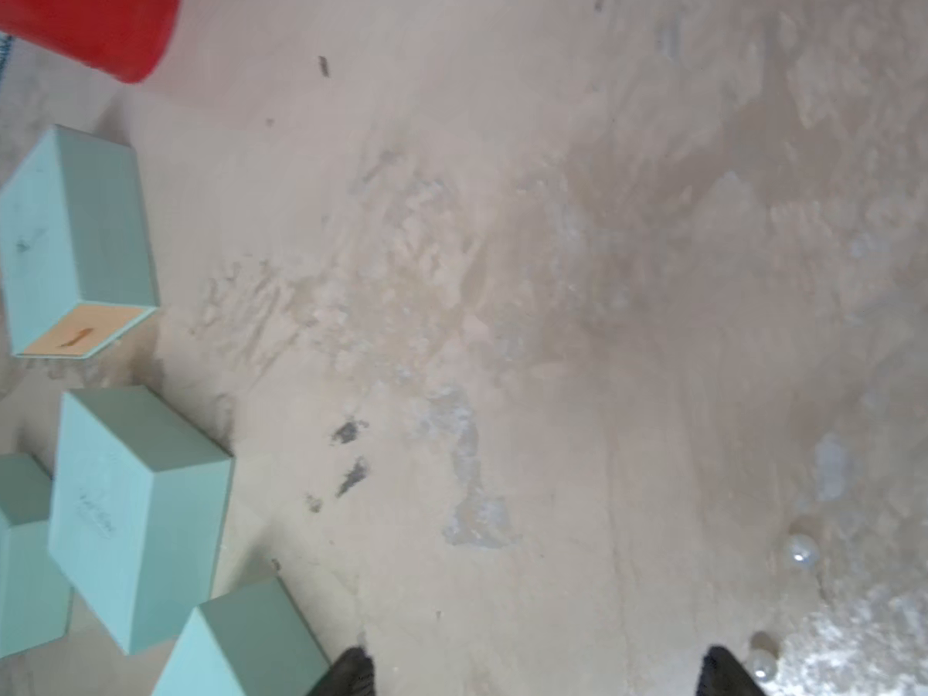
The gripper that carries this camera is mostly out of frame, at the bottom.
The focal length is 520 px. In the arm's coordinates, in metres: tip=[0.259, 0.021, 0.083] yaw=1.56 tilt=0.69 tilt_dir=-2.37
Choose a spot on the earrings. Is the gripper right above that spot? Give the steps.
Earrings: pixel (799, 551)
Spot straight below the gripper: (655, 575)
Error right in the picture ≈ 0.038 m
Error up in the picture ≈ 0.012 m
Picture right, in the arm's axes = (cos(yaw), sin(yaw)) = (cos(1.56), sin(1.56)) = (0.011, 1.000)
Picture up, in the arm's axes = (-sin(yaw), cos(yaw)) = (-1.000, 0.011)
Move = error right × picture right + error up × picture up = 0.038 × (0.011, 1.000) + 0.012 × (-1.000, 0.011) = (-0.012, 0.038) m
New position = tip + move = (0.259, 0.021) + (-0.012, 0.038) = (0.247, 0.059) m
Distance to move = √((-0.012)² + 0.038²) = 0.040 m
Lined up (within 0.02 m)? 0.040 ≥ 0.02, so no
